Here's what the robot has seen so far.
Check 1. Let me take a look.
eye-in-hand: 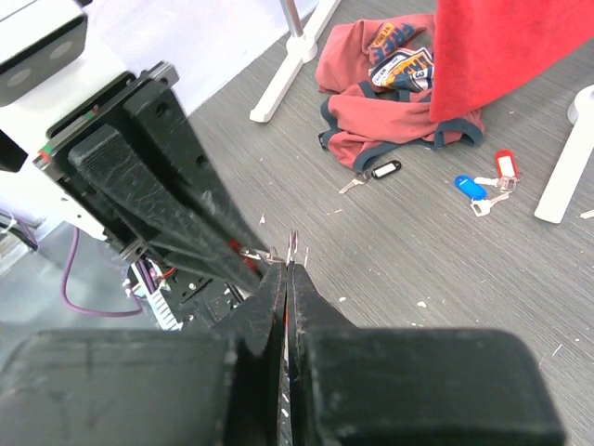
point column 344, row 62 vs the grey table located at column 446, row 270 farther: point column 344, row 62
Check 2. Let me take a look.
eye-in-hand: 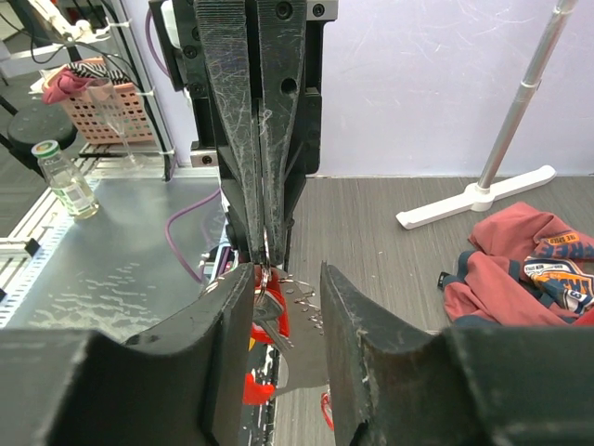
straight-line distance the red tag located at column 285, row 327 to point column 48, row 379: 6.2 inches
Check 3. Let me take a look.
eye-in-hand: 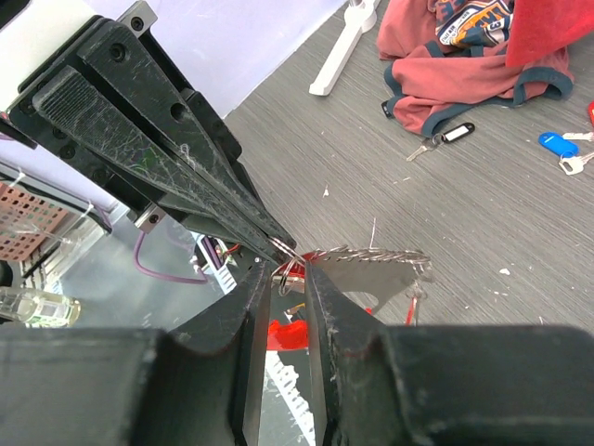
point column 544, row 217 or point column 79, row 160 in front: point column 79, row 160
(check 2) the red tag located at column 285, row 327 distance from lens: 7.2 inches
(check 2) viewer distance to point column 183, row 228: 29.4 inches
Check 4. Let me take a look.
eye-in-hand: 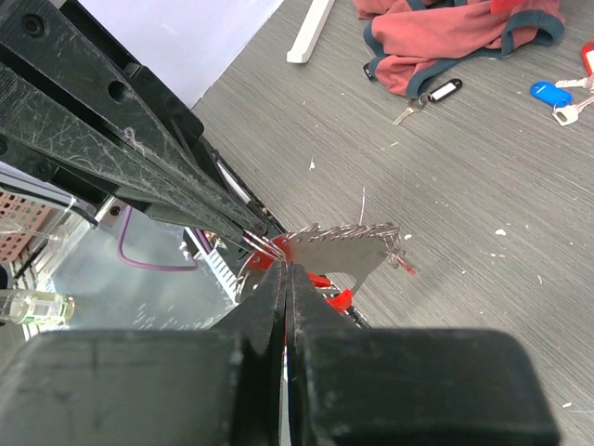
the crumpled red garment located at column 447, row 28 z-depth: 18.3 inches
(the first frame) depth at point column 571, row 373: 15.8 inches
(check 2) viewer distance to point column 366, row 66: 27.8 inches
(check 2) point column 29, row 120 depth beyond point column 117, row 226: 24.4 inches
